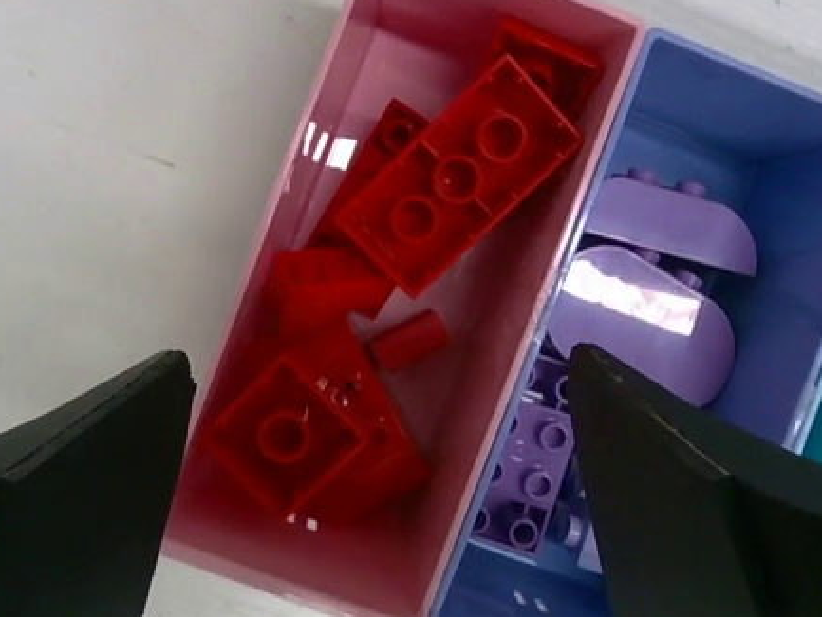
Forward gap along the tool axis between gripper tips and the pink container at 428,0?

Close to 119 mm.

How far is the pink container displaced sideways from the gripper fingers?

13 mm to the right, approximately.

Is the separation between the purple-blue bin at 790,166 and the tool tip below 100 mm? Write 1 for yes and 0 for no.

0

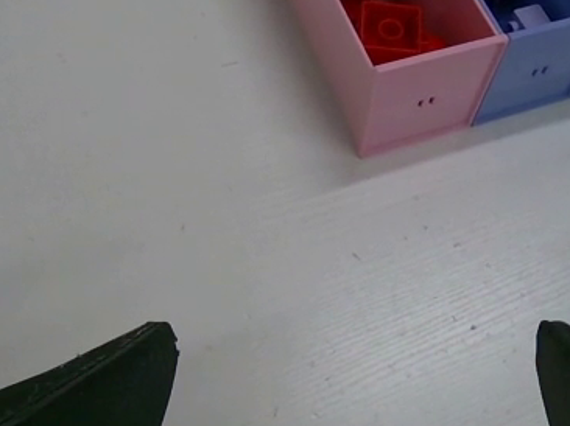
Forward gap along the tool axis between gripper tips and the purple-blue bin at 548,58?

Close to 226 mm.

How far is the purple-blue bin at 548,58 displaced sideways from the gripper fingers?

105 mm to the right, approximately.

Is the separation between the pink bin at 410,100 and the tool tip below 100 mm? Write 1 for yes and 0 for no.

0

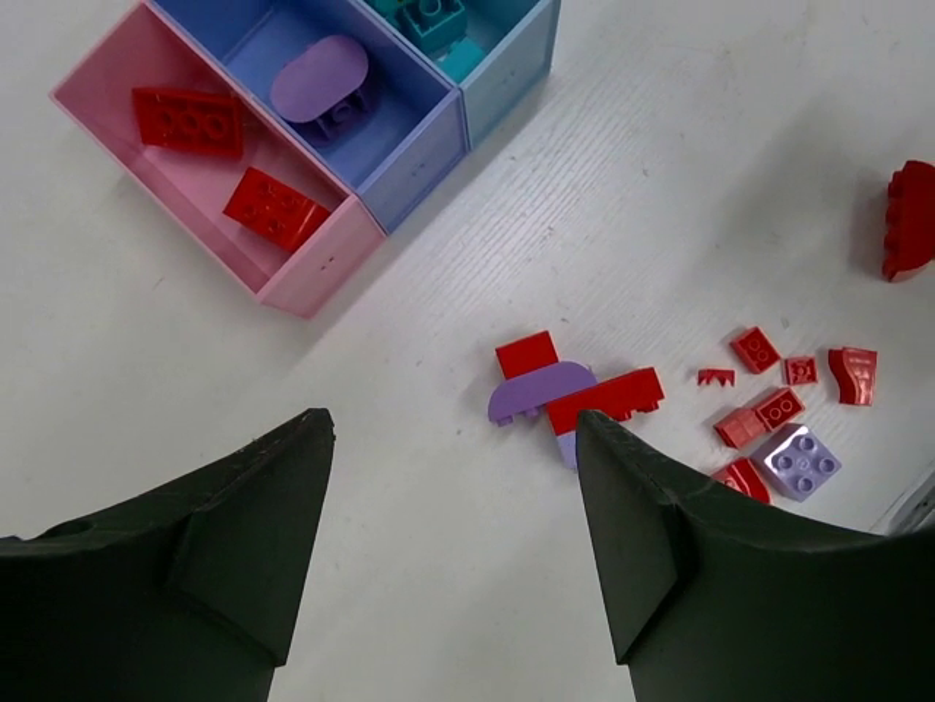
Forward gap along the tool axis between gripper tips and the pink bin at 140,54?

Close to 258 mm.

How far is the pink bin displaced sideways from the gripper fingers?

183 mm to the left, approximately.

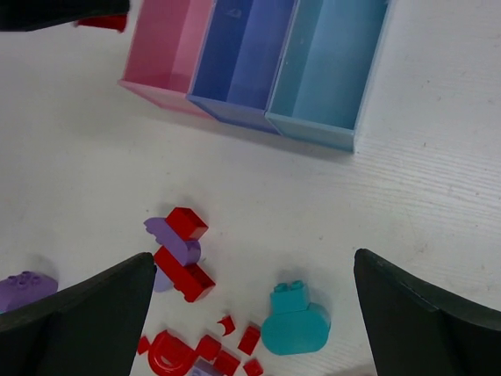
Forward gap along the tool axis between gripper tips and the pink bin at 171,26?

Close to 307 mm.

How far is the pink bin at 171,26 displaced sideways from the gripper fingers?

94 mm to the left, approximately.

